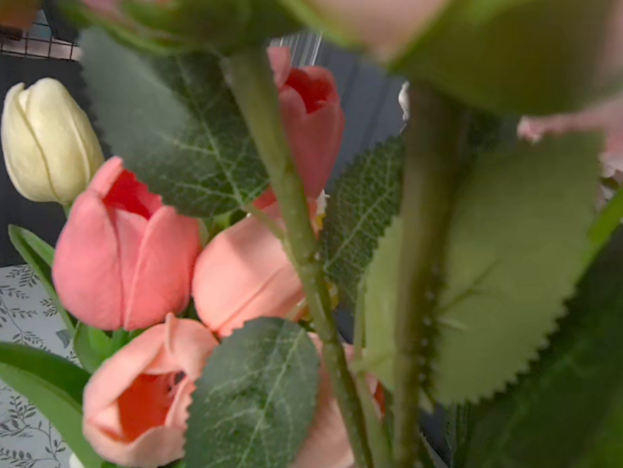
Which lies at the greater depth: point 34,314 or point 188,225? I think point 34,314.
How far is point 89,130 from where the picture was taken in centimetres? No need to be exact. Roughly 21 cm.
What is the distance between the camera and point 100,232 in centimetres? No need to be exact. Point 100,232 sits about 12 cm away.
Which would the camera see as farther away: point 68,146 or point 61,262? I think point 68,146.
Give the 3D distance separating point 140,376 and point 34,314. Use centimetres. No need to be exact. About 46 cm.
